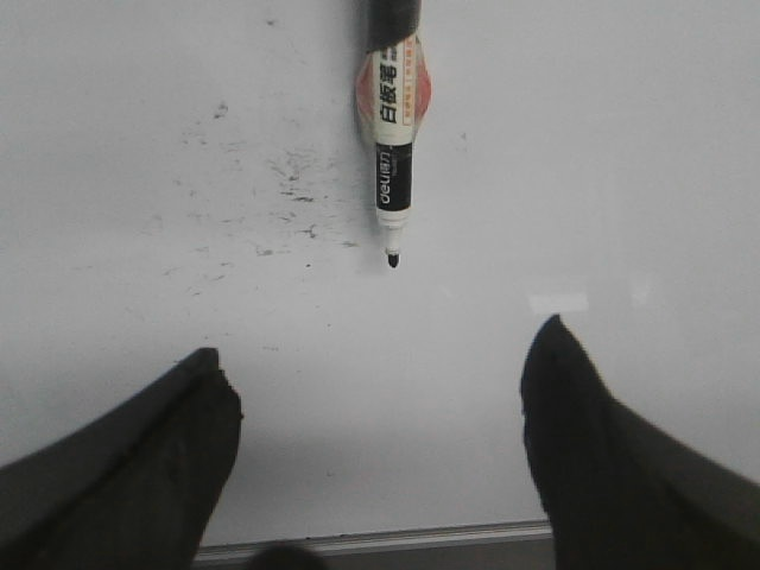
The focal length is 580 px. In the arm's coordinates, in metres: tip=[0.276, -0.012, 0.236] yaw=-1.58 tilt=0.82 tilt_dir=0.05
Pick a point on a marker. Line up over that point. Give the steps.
Marker: at (394, 82)
Where the gripper would land: (392, 514)
Offset right in the image ≈ 0.002 m
Offset up in the image ≈ 0.129 m
Image right, in the arm's axes = (cos(yaw), sin(yaw)) = (cos(-1.58), sin(-1.58)) = (-0.009, -1.000)
Image up, in the arm's axes = (-sin(yaw), cos(yaw)) = (1.000, -0.009)
Move = offset right · image right + offset up · image up = 0.002 · (-0.009, -1.000) + 0.129 · (1.000, -0.009) = (0.129, -0.003) m
Goal = tip + move = (0.276, -0.012) + (0.129, -0.003) = (0.405, -0.015) m
Distance to move = √(0.129² + (-0.003)²) = 0.129 m
Lined up already (within 0.02 m)? 0.129 ≥ 0.02, so no
